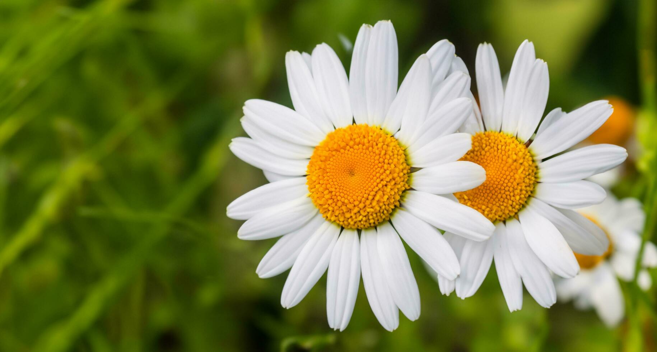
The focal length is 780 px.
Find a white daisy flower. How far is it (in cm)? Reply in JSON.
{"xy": [360, 176], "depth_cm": 12.1}
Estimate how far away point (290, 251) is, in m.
0.122
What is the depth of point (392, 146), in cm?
11.8
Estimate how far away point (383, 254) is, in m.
0.118
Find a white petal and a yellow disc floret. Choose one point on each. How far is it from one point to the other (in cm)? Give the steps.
White petal: at (380, 72), depth ≈ 11.7 cm
Yellow disc floret: at (357, 176), depth ≈ 12.1 cm
Difference across the image ≈ 1.6 cm
Depth difference = 12.1 − 11.7 = 0.4 cm
Straight-line distance = √(difference across the image² + depth difference²) = √(1.6² + 0.4²) = 1.6 cm
